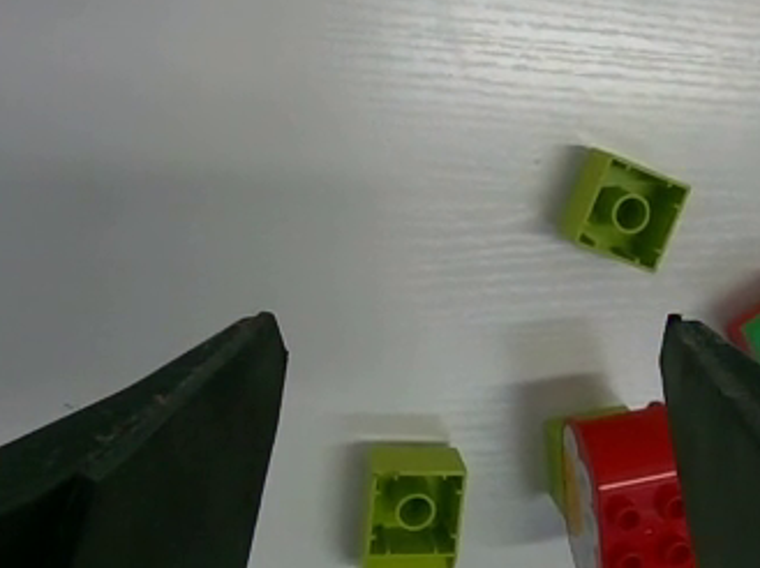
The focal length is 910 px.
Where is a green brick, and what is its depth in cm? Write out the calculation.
Pixel: (416, 481)
Opposite edges: (367, 507), (461, 514)
Apparent span = sqrt((461 - 367)^2 + (514 - 507)^2) = 94 px
Real span ≈ 3.2 cm
Depth = focal length * real span / apparent span = 910 * 3.2 / 94 = 31.0 cm
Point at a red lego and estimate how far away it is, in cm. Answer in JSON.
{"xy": [622, 488], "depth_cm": 27.6}
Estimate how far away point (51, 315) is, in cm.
27.7
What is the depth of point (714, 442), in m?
0.12
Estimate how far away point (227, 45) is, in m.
0.27
